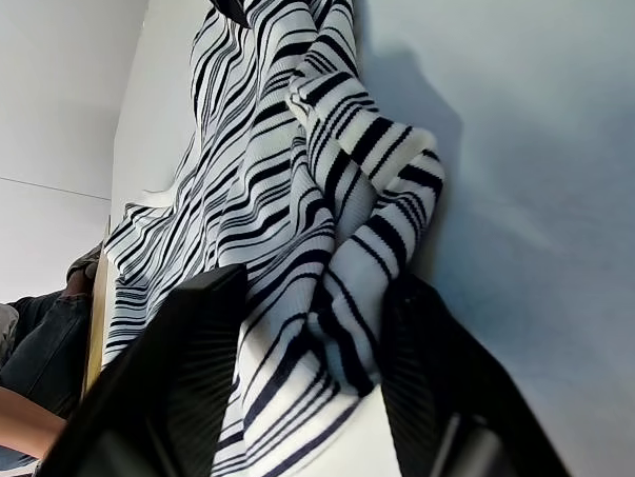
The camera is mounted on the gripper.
From the lens, the point at [232, 76] is about 208 millimetres away.
The photo places the point at [427, 210] at a depth of 82 millimetres.
Of the point at [325, 215] and the point at [198, 294], the camera is closer to the point at [198, 294].
Straight-line distance, the point at [427, 210] to the point at [325, 215]: 31 millimetres.
Taking depth into account, the point at [566, 420] and the point at [505, 52] are 86 millimetres apart.
Relative to the camera, the point at [566, 420] sits at a depth of 62 millimetres.
